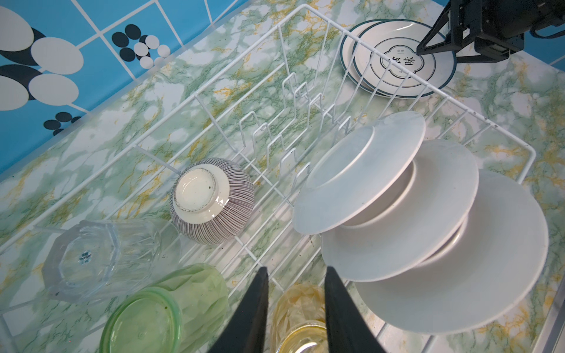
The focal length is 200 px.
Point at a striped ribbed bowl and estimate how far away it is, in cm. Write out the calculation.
Pixel: (204, 185)
Edges: (175, 182), (248, 218)
Size in the image = sqrt((248 - 175)^2 + (218 - 182)^2) = 81 px
True size ≈ 9.9 cm
Distance from the camera = focal length * true size / size in the image = 200 * 9.9 / 81 = 24.4 cm
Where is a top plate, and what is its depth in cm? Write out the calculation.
Pixel: (362, 166)
Edges: (293, 225), (421, 115)
Size in the image = sqrt((421 - 293)^2 + (225 - 115)^2) = 169 px
True size ≈ 16.2 cm
Distance from the camera = focal length * true size / size in the image = 200 * 16.2 / 169 = 19.2 cm
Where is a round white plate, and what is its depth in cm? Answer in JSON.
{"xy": [446, 297], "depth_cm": 14.8}
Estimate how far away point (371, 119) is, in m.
0.354
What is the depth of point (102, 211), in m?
0.308
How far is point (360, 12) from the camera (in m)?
0.442
